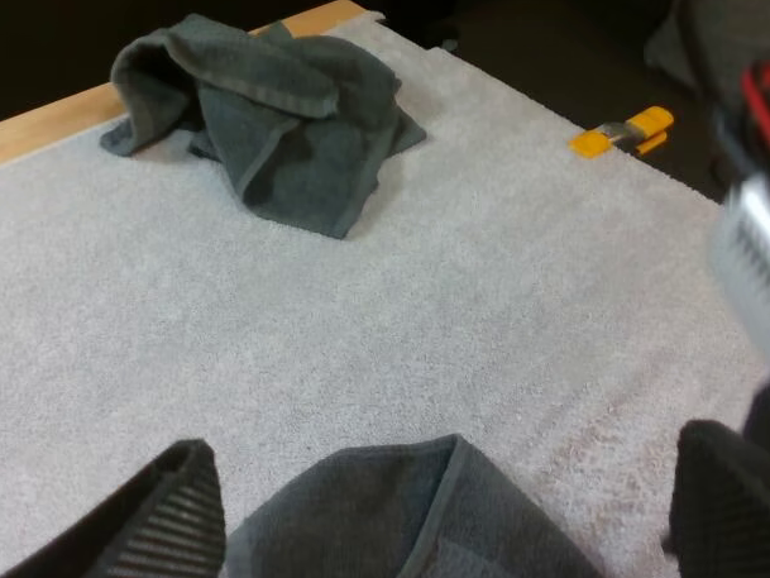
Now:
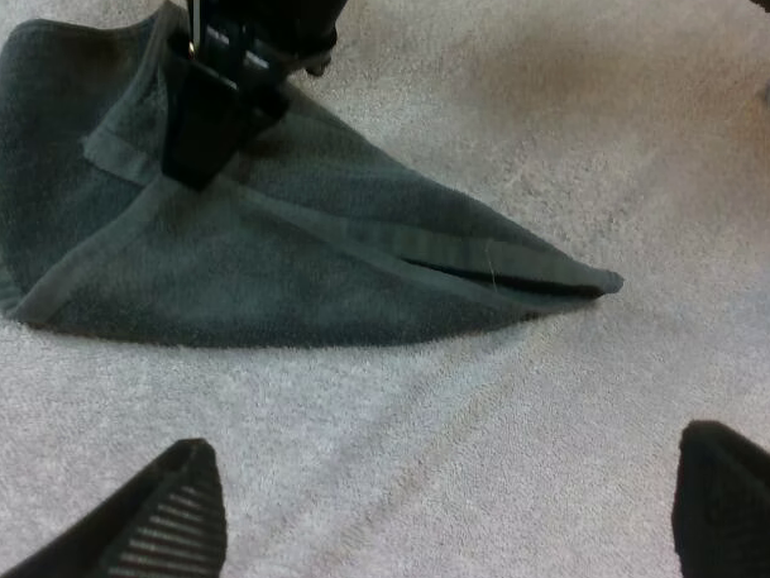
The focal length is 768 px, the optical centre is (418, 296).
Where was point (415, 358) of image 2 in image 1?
out of view
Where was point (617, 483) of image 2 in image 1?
out of view
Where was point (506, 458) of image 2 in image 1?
out of view
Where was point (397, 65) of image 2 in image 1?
[469, 316]
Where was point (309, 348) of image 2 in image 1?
out of view
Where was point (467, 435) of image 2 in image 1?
out of view
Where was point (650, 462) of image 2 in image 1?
out of view
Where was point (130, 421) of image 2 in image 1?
out of view
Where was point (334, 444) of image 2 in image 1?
out of view
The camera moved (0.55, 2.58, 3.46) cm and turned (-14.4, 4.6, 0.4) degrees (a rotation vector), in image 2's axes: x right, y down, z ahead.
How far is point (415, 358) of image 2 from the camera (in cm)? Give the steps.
In image 1: out of view, so can't triangulate
Depth ≈ 38.4 cm
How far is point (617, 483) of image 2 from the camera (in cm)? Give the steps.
In image 1: out of view, so can't triangulate
Depth ≈ 37.2 cm
